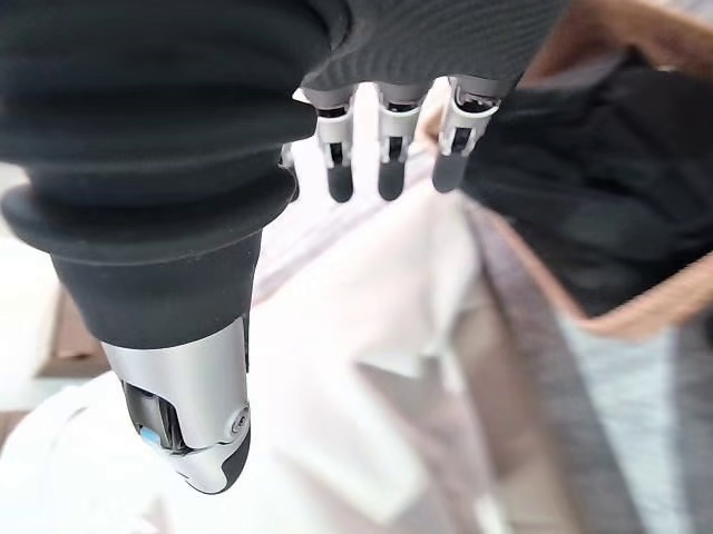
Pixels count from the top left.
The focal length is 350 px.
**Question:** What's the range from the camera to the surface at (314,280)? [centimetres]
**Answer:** Its depth is about 43.9 centimetres.

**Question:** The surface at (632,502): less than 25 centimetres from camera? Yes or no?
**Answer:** no

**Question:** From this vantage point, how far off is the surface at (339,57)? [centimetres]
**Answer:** Estimated at 7.8 centimetres.

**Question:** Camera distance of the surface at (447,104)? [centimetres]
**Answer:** Estimated at 13.6 centimetres.

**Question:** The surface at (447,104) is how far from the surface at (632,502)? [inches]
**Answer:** 22.8 inches or so.

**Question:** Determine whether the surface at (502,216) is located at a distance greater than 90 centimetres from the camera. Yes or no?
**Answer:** no

